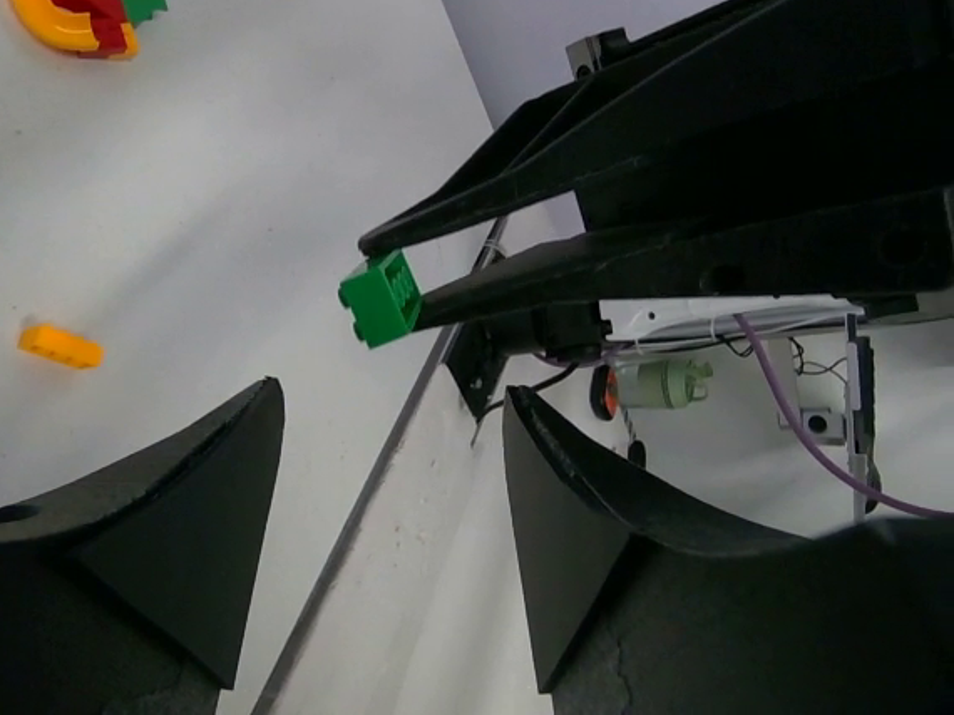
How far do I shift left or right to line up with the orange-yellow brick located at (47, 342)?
16.3 cm to the left, roughly.
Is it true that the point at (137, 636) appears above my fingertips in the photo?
No.
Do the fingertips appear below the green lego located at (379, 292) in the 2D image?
Yes.
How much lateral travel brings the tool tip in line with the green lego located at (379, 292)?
It's 0.3 cm to the left.
